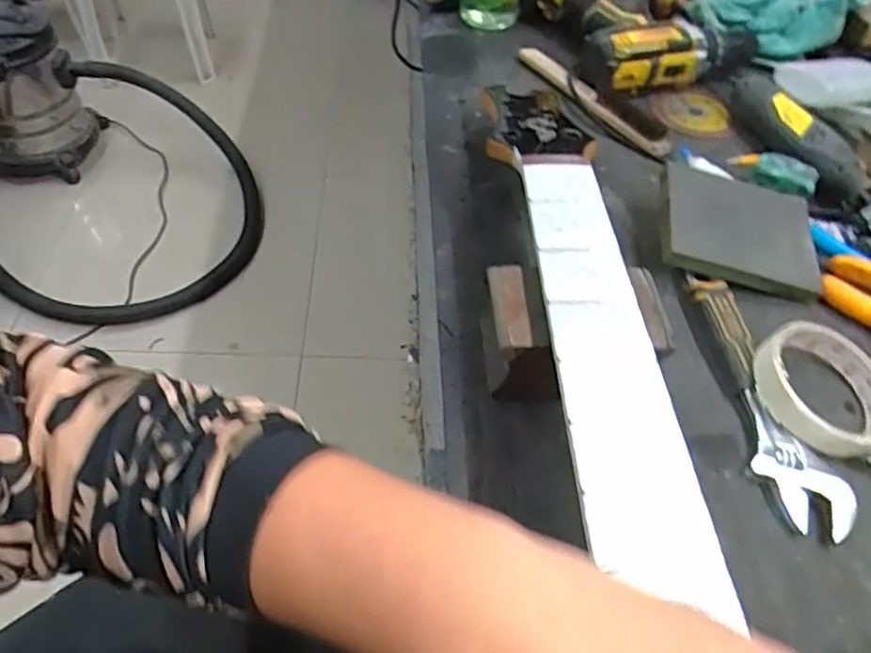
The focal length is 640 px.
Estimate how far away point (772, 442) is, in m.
0.40
